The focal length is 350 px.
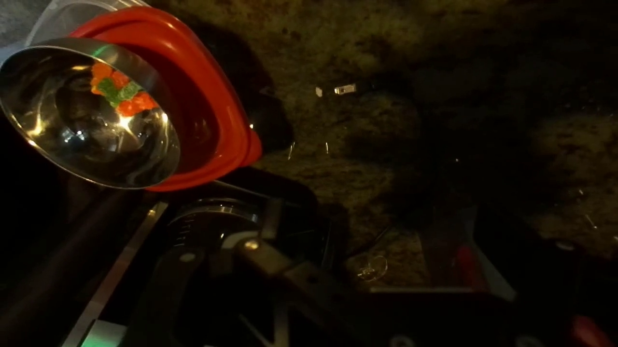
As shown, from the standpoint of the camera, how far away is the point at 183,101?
28.4 centimetres

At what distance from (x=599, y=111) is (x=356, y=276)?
38.1 cm

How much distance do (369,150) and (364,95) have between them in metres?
0.07

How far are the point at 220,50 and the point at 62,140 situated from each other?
0.17 m

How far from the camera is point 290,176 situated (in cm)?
45.7

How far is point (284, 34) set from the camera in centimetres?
35.0

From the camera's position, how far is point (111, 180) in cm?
29.2

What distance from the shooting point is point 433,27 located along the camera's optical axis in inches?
13.35

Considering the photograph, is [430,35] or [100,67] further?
[430,35]

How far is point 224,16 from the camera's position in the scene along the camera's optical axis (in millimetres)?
343

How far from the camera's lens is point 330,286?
0.09 meters

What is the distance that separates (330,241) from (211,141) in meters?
0.18

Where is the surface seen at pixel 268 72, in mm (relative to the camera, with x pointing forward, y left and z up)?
(374, 45, 109)

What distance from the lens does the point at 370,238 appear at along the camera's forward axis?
0.52 meters

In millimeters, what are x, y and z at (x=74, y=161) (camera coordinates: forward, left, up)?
(294, 197, 11)

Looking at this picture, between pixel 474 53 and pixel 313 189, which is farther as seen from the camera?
pixel 313 189

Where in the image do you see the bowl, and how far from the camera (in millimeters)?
(72, 116), 292 millimeters

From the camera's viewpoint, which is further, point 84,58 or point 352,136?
point 352,136
